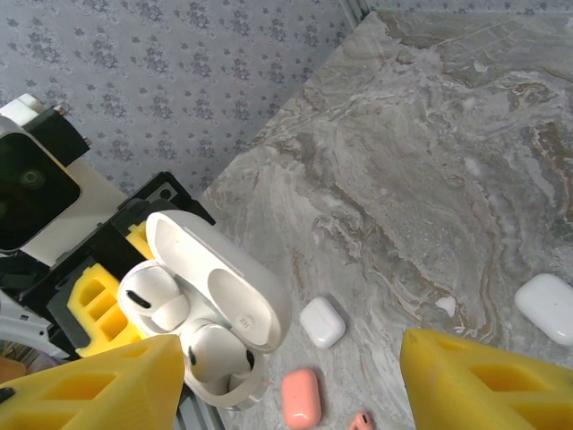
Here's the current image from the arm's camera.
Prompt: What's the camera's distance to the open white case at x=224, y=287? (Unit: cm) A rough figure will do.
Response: Around 10cm.

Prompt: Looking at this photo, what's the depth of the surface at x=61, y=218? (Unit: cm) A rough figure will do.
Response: Around 17cm.

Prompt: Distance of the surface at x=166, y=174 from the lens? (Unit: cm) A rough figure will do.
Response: Around 20cm.

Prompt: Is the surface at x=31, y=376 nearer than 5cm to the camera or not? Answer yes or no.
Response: No.

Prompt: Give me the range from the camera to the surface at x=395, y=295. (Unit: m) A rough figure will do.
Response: Around 0.40m.

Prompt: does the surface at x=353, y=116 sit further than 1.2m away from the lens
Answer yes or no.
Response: No.

